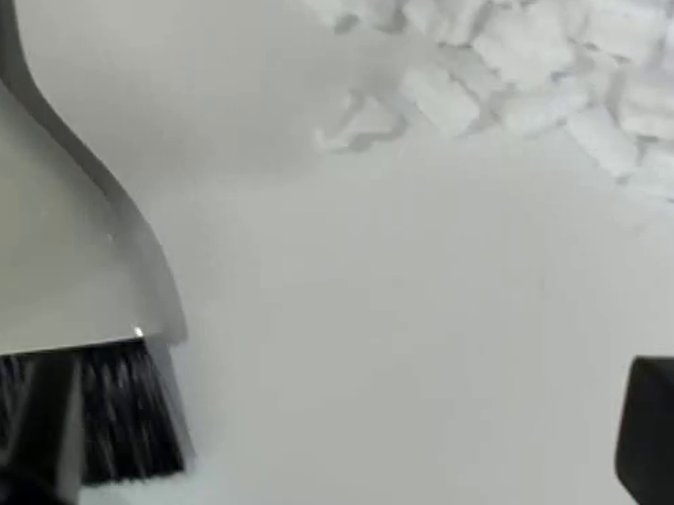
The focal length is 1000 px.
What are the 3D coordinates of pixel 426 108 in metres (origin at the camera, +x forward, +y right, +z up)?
(0.410, 0.034, 0.056)

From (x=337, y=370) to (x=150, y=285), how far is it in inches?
3.38

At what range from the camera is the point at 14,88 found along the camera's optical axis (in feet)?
1.420

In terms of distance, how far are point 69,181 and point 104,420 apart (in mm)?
104

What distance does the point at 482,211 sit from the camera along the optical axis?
41.1 cm

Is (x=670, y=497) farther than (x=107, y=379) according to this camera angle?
No

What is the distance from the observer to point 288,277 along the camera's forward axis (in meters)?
0.423

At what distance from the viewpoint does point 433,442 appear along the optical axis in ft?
1.378

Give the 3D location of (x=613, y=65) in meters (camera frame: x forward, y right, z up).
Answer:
(0.402, 0.100, 0.070)

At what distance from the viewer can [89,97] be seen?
42.9 centimetres

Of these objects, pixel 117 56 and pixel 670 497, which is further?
pixel 117 56

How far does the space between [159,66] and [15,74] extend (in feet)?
0.219

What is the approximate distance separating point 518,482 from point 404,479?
0.145 feet

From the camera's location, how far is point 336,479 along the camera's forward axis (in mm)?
425

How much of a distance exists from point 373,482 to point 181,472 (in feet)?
0.269

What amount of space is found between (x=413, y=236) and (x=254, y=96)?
0.087m

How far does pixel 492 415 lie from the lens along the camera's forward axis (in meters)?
0.417

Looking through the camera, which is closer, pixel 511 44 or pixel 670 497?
pixel 670 497

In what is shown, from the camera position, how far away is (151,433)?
1.383 ft

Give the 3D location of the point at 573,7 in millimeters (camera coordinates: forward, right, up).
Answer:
(402, 86, 92)

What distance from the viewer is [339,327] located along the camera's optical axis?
42.2 cm
